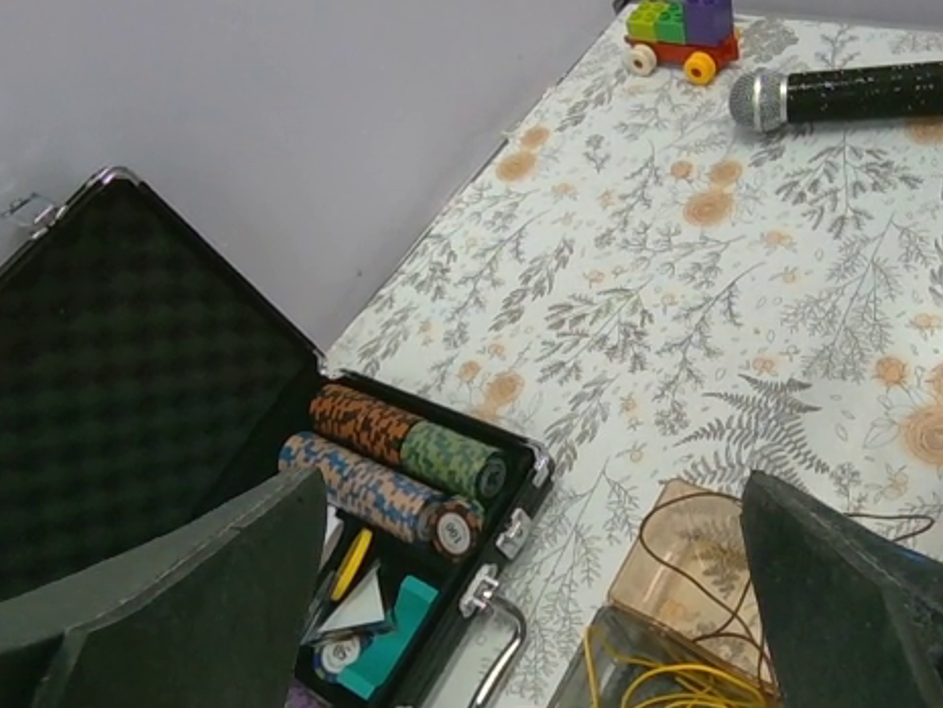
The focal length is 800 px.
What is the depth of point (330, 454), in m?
0.564
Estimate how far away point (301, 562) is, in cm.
13.6
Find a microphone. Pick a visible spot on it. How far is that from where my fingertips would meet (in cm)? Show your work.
Where the fingertips would meet: at (533, 490), depth ≈ 14.9 cm
Microphone: at (767, 100), depth ≈ 63.6 cm
Forward = object depth - fingertip depth = 63.6 - 14.9 = 48.7 cm
Right of the fingertips ≈ 18.3 cm
Down from the fingertips ≈ -25.3 cm
Total distance = √(forward² + right² + down²) = √(48.7² + 18.3² + (-25.3)²) = 57.9 cm
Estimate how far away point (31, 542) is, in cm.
50.4
